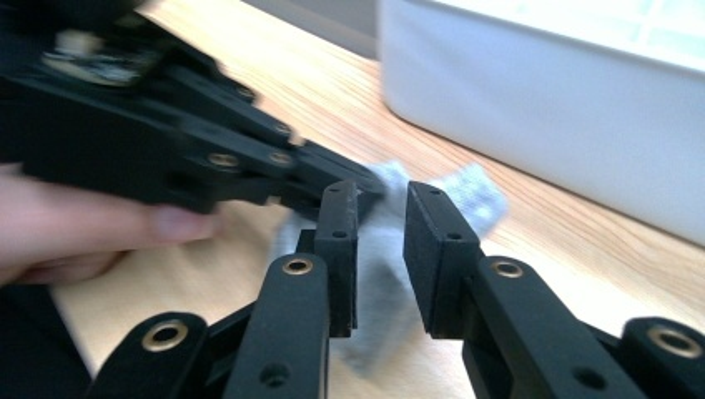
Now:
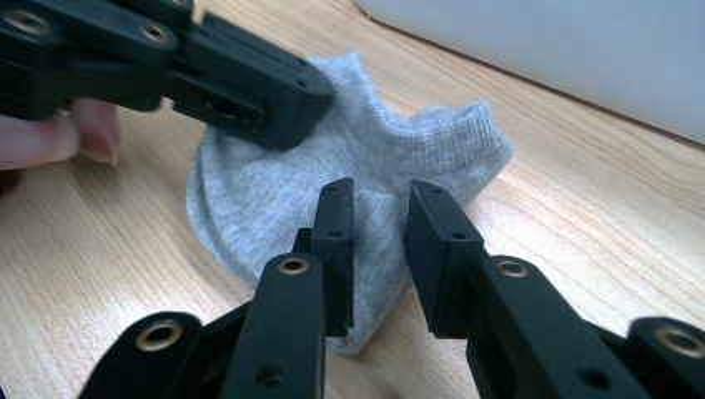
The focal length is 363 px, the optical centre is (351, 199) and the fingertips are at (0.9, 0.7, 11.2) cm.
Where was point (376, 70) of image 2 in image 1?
[411, 166]
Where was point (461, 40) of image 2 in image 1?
[470, 135]
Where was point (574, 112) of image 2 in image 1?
[565, 200]
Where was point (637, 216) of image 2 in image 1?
[619, 291]
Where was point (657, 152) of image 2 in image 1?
[634, 237]
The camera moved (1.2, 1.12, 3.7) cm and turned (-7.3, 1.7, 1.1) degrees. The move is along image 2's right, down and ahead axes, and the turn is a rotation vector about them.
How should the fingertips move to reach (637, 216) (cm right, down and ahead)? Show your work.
Match in image 1: (619, 291)
Lens distortion: small
Without the rotation = (619, 291) rotated by (7.3, -1.7, -1.1) degrees = (598, 237)
Parallax in x = 598 − 637 = -39 px
Pixels from centre = 598 − 351 = 247 px
Depth = (focal length × move right − pixels from centre × move ahead) / parallax = (363 × 1.2 − 247 × 3.7) / (-39) = (435.6 − 913.9) / (-39) = -478.3 / (-39) = 12.3 cm
Right of the camera = (x − centre x) × depth / focal length = (637 − 351) × 12.3 / 363 = 9.7 cm
Down from the camera = (y − centre y) × depth / focal length = (216 − 199) × 12.3 / 363 = 0.6 cm
Offset = (right, down, depth) − fingertips = (9.7, 0.6, 12.3) − (0.9, 0.7, 11.2) = (8.8, -0.1, 1.1) cm
Between the fingers? no
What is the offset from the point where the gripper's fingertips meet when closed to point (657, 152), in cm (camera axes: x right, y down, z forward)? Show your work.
Match in image 1: (634, 237)
Lens distortion: small
Without the rotation = (634, 237) rotated by (7.3, -1.7, -1.1) degrees = (616, 185)
Parallax in x = 616 − 657 = -41 px
Pixels from centre = 616 − 351 = 265 px
Depth = (focal length × move right − pixels from centre × move ahead) / parallax = (363 × 1.2 − 265 × 3.7) / (-41) = (435.6 − 980.5) / (-41) = -544.9 / (-41) = 13.3 cm
Right of the camera = (x − centre x) × depth / focal length = (657 − 351) × 13.3 / 363 = 11.2 cm
Down from the camera = (y − centre y) × depth / focal length = (152 − 199) × 13.3 / 363 = -1.7 cm
Offset = (right, down, depth) − fingertips = (11.2, -1.7, 13.3) − (0.9, 0.7, 11.2) = (10.3, -2.4, 2.1) cm
Between the fingers? no
